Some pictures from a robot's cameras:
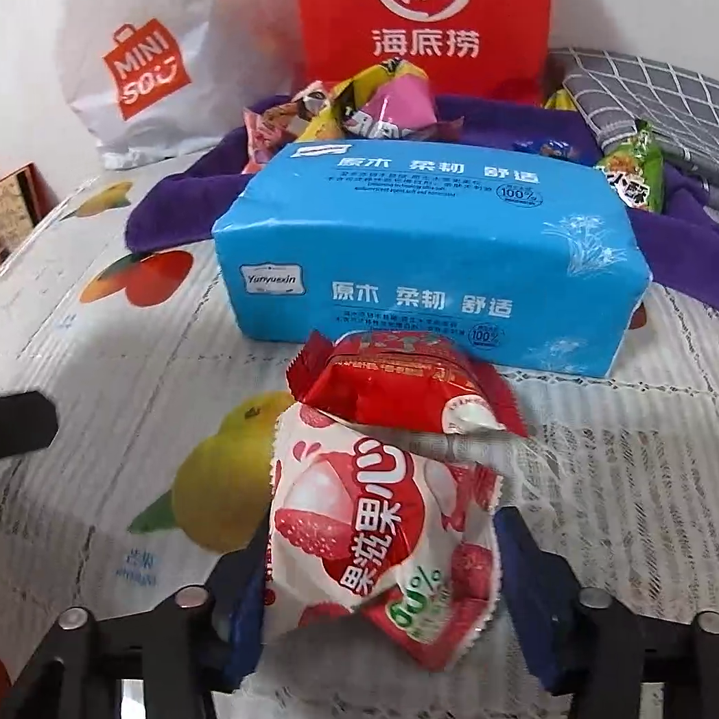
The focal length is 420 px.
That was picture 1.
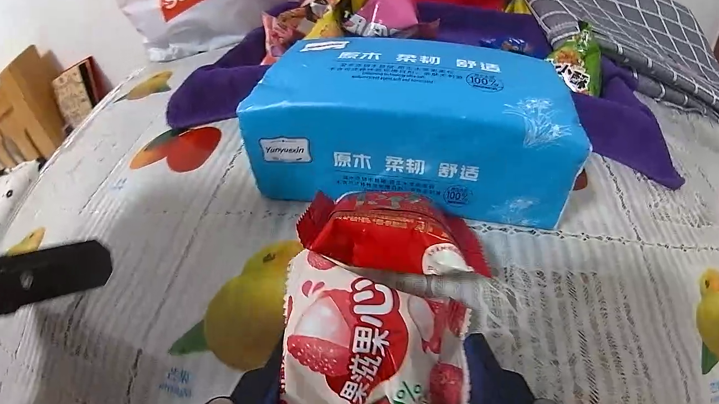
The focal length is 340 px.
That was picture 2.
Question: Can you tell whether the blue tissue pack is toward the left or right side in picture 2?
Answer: right

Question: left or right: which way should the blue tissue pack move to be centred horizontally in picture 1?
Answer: left

